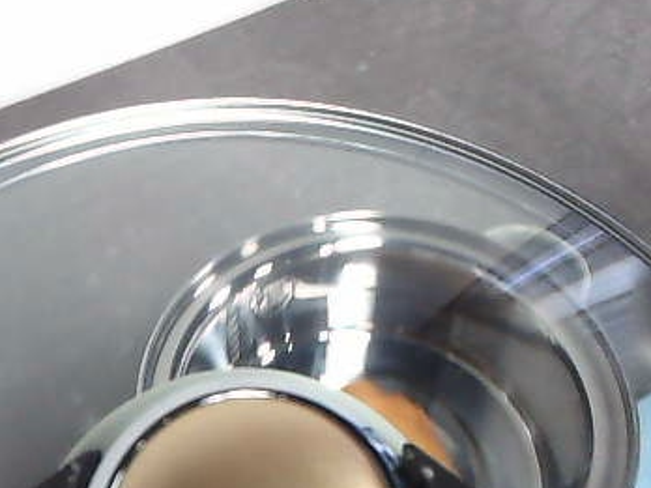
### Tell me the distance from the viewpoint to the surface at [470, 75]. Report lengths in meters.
0.816 m.

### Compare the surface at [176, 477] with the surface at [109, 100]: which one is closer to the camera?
The surface at [176, 477].

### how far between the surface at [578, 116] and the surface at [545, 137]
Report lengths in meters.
0.042 m.

